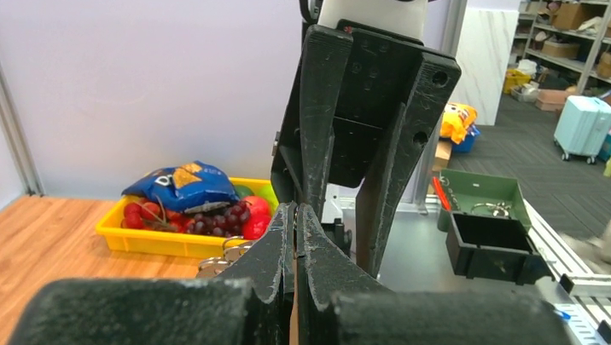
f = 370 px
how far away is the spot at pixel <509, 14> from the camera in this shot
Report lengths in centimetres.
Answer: 357.8 centimeters.
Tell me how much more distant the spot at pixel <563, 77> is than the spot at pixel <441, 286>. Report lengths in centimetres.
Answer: 434.7 centimeters.
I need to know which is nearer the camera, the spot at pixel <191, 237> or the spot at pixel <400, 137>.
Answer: The spot at pixel <400, 137>.
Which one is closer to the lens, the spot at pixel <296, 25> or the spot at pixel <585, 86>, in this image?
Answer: The spot at pixel <296, 25>.
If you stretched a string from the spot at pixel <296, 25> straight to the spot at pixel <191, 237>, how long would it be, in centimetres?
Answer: 48.4 centimeters.
